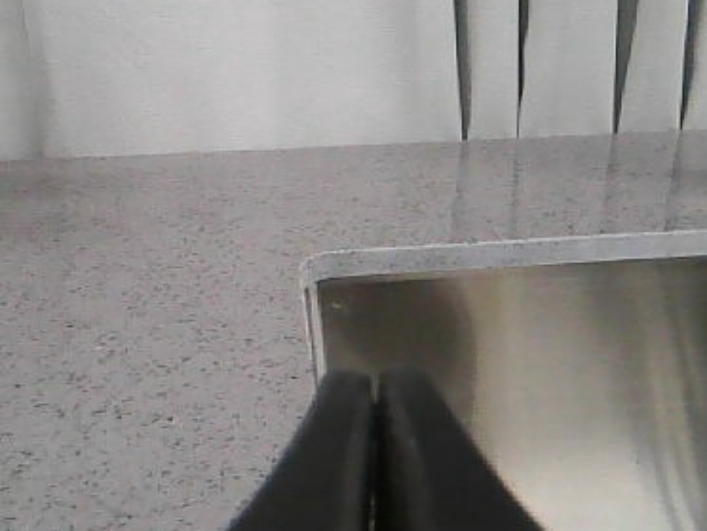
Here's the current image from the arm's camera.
| the spot at <576, 530> z distance from camera | 56 cm |
| range to the spot at <42, 429> | 36 cm |
| the spot at <177, 63> depth | 63 cm |
| sensor-to-spot at <455, 44> distance | 64 cm |
| depth of the spot at <658, 410> | 54 cm |
| direct distance the spot at <455, 44>–the spot at <576, 530> | 32 cm |
| the spot at <578, 0> depth from viewpoint | 63 cm |
| the spot at <677, 436> depth value | 55 cm |
